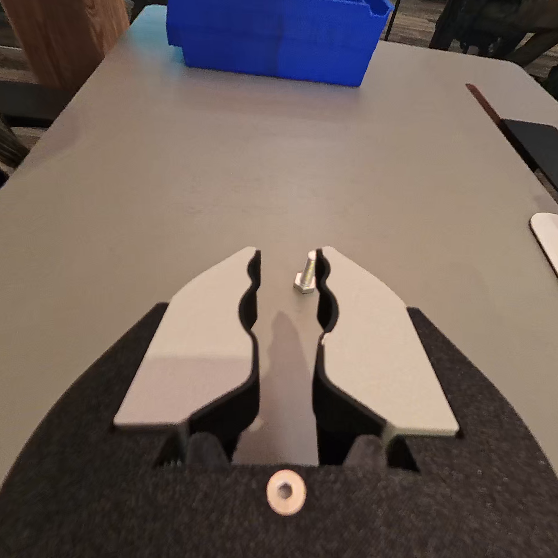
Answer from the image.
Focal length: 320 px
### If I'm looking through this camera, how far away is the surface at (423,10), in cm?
roughly 375.8 cm

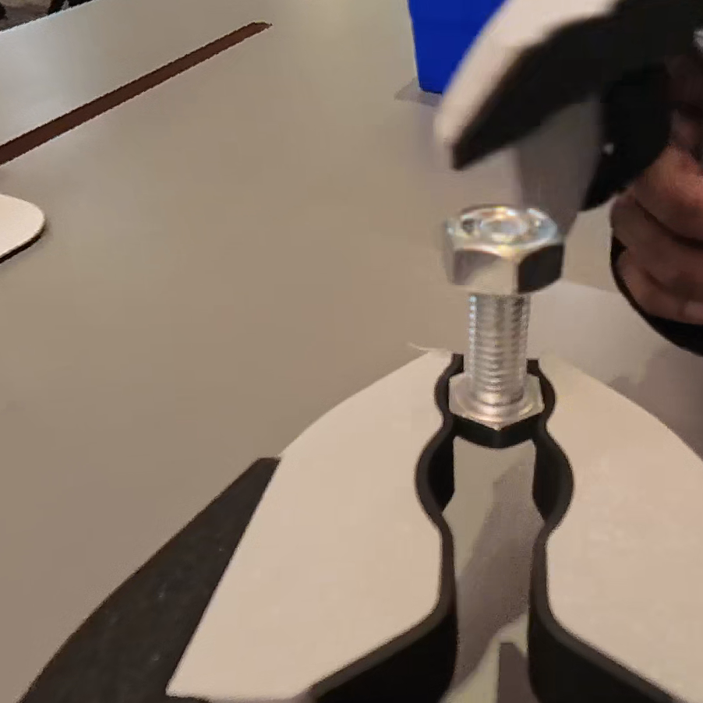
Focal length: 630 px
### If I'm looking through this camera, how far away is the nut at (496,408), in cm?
roughly 10.4 cm

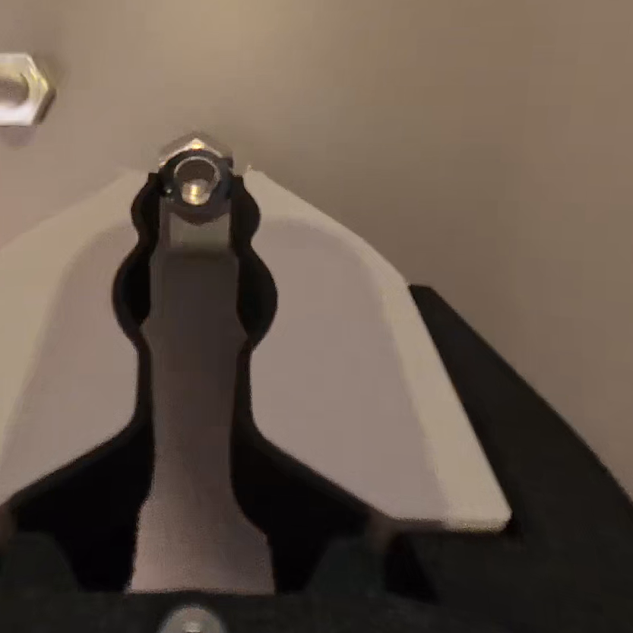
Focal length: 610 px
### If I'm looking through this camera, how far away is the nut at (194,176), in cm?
roughly 13.9 cm

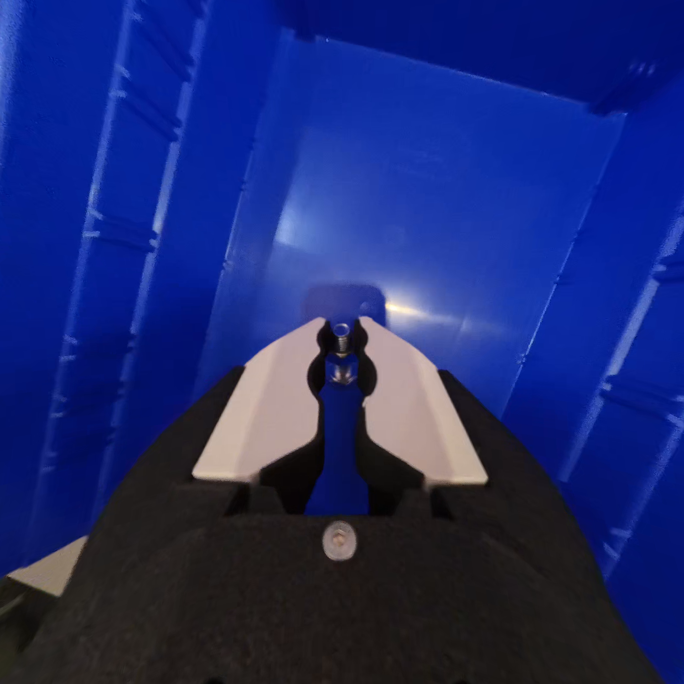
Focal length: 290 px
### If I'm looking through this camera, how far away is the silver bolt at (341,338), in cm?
roughly 12.6 cm

